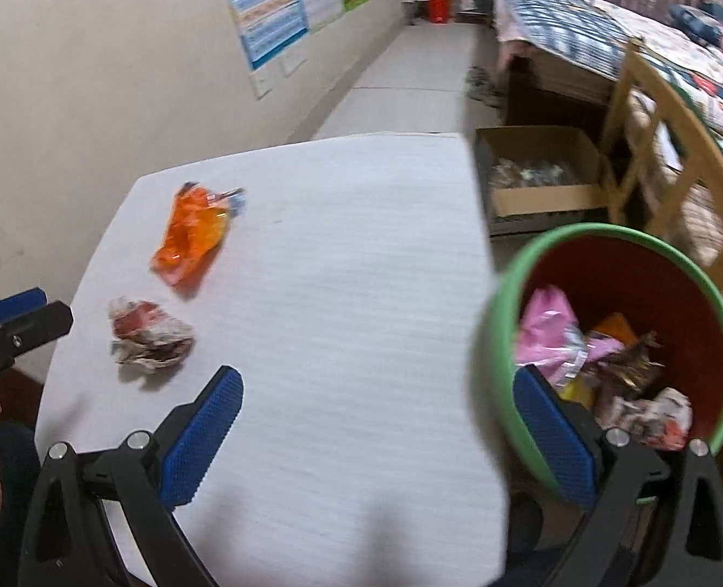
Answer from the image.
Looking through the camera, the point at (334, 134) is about 46.9 inches away.
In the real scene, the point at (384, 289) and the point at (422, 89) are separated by 54.6 inches, point to point.
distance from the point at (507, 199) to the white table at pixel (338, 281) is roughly 20.2 inches
